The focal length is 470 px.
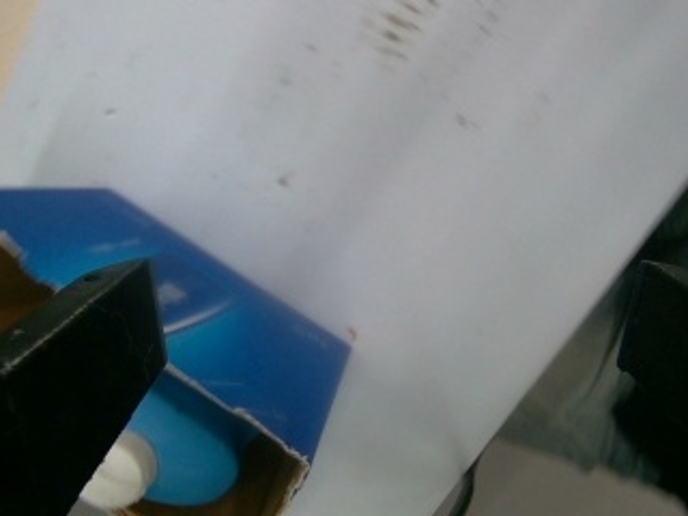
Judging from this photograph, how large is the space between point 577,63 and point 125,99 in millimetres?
347

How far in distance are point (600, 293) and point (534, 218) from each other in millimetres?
78

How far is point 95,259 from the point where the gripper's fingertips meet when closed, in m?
0.230

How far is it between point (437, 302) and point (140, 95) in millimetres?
291

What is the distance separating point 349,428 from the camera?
15.80 inches

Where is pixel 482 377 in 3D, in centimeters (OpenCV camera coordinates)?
(11.3, 9.7, 37.9)

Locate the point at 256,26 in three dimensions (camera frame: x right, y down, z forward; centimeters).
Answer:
(-6.6, -17.6, 35.4)

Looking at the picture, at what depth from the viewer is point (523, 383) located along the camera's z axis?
1.232 feet

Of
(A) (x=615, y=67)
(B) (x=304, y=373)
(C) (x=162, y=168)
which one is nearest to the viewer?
(B) (x=304, y=373)

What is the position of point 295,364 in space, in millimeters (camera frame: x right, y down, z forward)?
(-32, 70, 306)

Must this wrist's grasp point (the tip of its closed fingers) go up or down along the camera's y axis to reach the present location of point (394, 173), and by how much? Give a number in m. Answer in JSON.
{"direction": "up", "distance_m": 0.073}

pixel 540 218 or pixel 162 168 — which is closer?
pixel 540 218

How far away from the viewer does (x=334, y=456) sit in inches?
16.06

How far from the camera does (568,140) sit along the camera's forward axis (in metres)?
0.341

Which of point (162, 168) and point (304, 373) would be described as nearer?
point (304, 373)

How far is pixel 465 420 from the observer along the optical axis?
1.269 ft

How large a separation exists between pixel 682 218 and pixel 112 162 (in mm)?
550

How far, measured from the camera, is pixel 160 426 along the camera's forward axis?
245mm

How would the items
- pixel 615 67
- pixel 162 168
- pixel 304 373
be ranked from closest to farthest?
pixel 304 373 < pixel 615 67 < pixel 162 168

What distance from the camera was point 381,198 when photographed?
0.364 metres

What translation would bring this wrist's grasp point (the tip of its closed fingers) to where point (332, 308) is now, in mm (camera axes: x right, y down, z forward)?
(-19, 34, 271)

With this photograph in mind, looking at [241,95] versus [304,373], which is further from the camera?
[241,95]

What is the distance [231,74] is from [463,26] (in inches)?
7.00

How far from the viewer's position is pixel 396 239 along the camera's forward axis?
1.208ft

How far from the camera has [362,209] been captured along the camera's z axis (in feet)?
1.206

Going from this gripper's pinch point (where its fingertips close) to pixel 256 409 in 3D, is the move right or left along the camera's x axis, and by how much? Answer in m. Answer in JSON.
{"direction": "left", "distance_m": 0.054}

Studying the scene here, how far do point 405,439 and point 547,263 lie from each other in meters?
0.187
